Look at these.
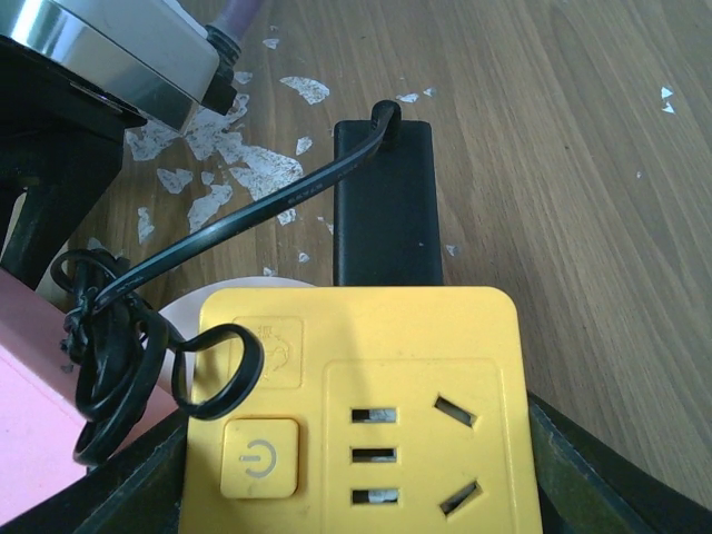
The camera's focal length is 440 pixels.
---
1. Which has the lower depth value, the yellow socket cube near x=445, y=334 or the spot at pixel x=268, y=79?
the yellow socket cube near x=445, y=334
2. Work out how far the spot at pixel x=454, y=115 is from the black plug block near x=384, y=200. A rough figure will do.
13 centimetres
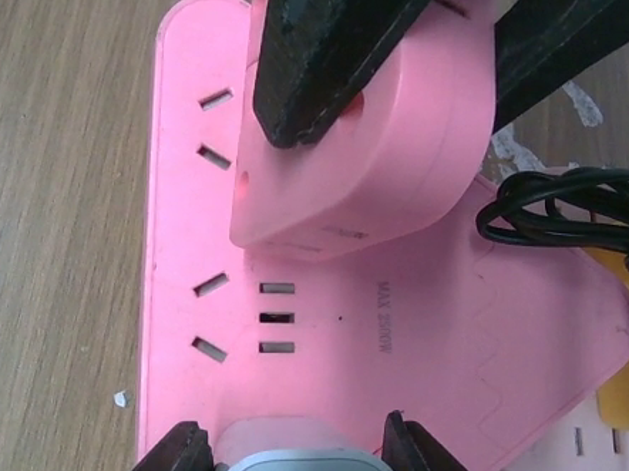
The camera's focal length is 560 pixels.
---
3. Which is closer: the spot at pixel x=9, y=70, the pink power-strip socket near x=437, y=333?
the pink power-strip socket near x=437, y=333
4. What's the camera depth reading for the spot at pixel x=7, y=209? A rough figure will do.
16 centimetres
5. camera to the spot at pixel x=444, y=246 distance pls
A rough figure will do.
13 centimetres
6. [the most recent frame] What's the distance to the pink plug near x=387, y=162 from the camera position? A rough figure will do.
7 centimetres
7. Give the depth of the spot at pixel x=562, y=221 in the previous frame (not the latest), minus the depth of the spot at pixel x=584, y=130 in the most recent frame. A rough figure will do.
-6 centimetres
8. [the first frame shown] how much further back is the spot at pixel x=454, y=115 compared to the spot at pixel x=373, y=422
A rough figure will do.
14 centimetres
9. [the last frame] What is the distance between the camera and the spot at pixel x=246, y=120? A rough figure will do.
11 centimetres
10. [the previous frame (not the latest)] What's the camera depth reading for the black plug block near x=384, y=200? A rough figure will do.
10 centimetres
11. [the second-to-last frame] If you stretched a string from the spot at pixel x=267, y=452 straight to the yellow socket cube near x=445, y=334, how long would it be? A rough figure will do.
4 centimetres
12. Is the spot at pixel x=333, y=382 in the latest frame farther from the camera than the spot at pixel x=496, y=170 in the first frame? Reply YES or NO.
NO
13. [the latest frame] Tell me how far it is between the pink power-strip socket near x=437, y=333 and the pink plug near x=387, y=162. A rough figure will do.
6 centimetres
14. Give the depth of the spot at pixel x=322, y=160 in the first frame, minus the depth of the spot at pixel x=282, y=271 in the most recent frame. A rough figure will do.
9 centimetres
